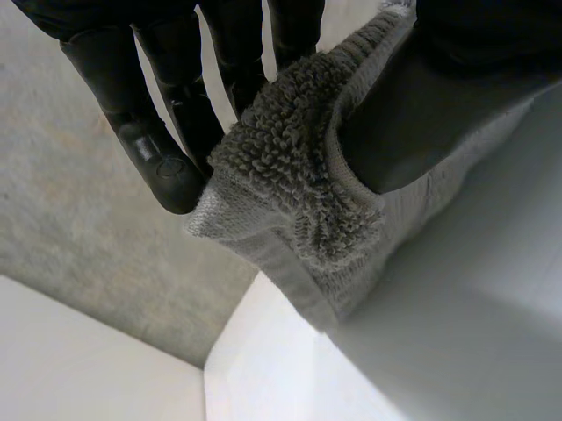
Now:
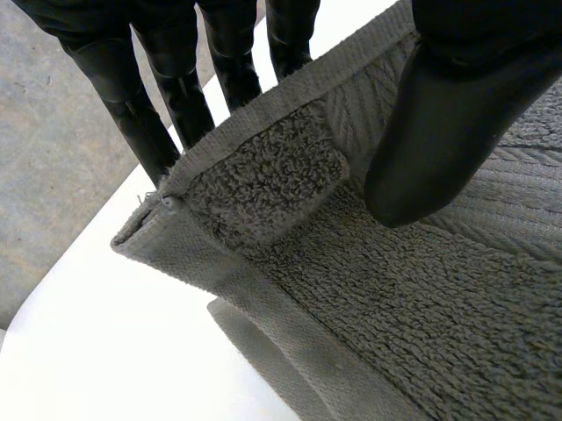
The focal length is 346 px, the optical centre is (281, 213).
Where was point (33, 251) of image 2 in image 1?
[215, 313]
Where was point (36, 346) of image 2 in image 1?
[232, 375]
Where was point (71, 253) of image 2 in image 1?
[239, 313]
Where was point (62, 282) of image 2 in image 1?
[239, 333]
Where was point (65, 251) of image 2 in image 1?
[233, 312]
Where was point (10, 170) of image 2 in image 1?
[200, 260]
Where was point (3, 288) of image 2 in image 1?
[199, 340]
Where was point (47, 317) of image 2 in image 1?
[234, 356]
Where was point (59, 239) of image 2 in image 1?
[229, 303]
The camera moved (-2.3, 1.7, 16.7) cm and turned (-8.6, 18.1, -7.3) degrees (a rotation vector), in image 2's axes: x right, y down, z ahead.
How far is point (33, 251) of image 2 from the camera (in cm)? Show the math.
Match in image 1: (215, 313)
Lens distortion: small
With the camera's turn undone = (215, 313) rotated by (8.6, -18.1, 7.3) degrees = (84, 250)
Disparity in x = 84 − 33 = 51 px
Pixels from centre = 84 − 281 = -197 px
Depth = (focal length × move right − pixels from centre × move ahead) / disparity = (346 × (-2.3) − (-197) × 16.7) / 51 = (-795.8 − (-3289.9)) / 51 = 2494.1 / 51 = 48.9 cm
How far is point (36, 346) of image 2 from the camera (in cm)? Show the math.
Match in image 1: (232, 375)
Lens distortion: small
With the camera's turn undone = (232, 375) rotated by (8.6, -18.1, 7.3) degrees = (99, 314)
Disparity in x = 99 − 36 = 63 px
Pixels from centre = 99 − 281 = -182 px
Depth = (focal length × move right − pixels from centre × move ahead) / disparity = (346 × (-2.3) − (-182) × 16.7) / 63 = (-795.8 − (-3039.4)) / 63 = 2243.6 / 63 = 35.6 cm
